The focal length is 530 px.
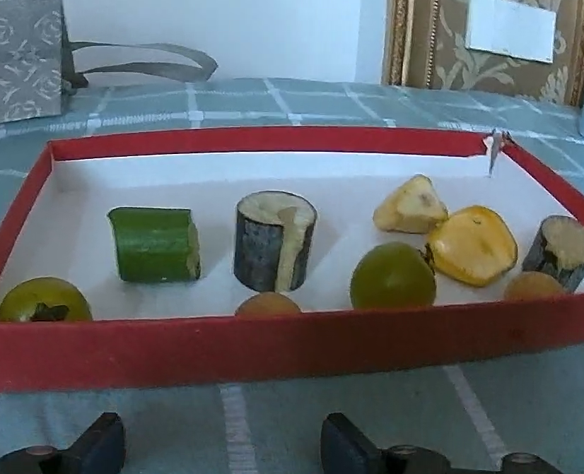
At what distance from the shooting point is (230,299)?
0.229 metres

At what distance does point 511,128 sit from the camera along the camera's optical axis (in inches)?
21.81

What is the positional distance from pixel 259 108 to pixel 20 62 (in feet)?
0.776

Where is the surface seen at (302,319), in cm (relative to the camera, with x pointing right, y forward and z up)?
(0.4, 17.4, -2.7)

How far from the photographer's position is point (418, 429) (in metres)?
0.177

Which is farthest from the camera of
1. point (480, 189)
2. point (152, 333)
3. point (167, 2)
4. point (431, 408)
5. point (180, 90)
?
point (167, 2)

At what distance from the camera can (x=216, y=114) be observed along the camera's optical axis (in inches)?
18.52

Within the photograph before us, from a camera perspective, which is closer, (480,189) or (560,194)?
(560,194)

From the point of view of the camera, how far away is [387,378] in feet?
0.645

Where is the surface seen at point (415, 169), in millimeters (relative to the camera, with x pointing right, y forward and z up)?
(89, 372, 49)

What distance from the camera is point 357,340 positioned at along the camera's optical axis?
185 mm

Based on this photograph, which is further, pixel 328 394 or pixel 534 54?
pixel 534 54

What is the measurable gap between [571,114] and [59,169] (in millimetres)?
691

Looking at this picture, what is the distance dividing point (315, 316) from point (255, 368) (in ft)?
0.098

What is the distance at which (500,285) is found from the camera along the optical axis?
26.0 centimetres

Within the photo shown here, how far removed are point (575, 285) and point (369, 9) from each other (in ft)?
2.064

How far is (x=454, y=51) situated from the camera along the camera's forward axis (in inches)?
29.71

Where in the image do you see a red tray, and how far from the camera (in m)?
(300, 349), 0.182 m
